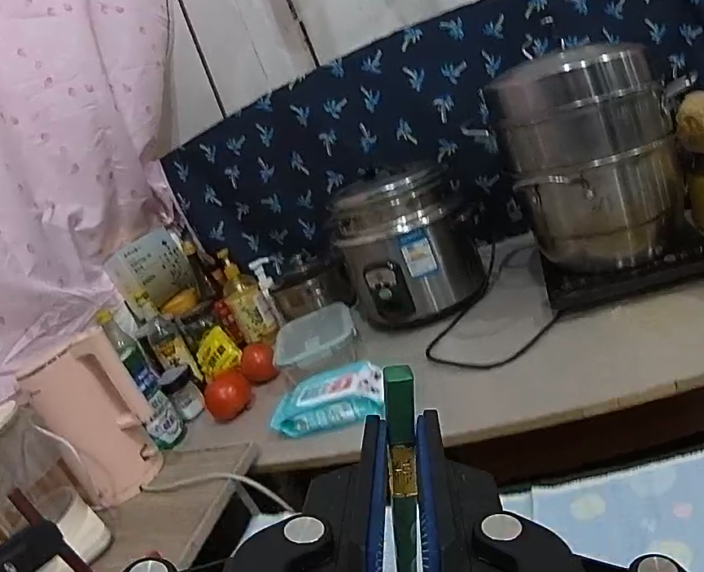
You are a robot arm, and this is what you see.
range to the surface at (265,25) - 1122 millimetres
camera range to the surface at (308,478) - 677 millimetres
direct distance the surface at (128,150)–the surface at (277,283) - 477 millimetres
